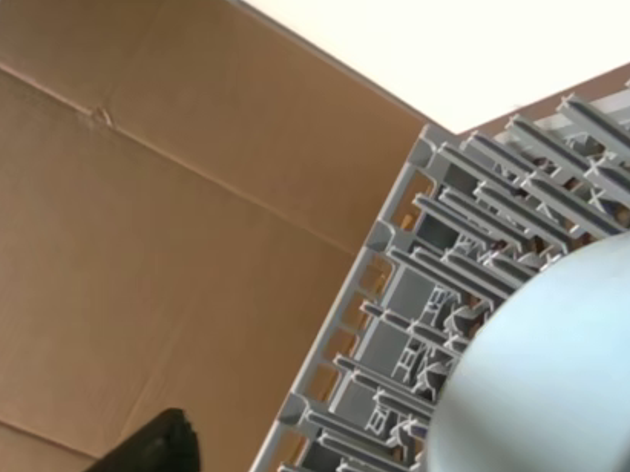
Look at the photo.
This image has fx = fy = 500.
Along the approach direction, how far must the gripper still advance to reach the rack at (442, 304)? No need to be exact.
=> 13 in or so.
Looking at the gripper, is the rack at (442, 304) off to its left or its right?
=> For the rack at (442, 304), it's right.
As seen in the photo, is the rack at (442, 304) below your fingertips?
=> No.
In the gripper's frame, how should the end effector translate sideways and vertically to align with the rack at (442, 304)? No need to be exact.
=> Move 5 in right and 7 in down.
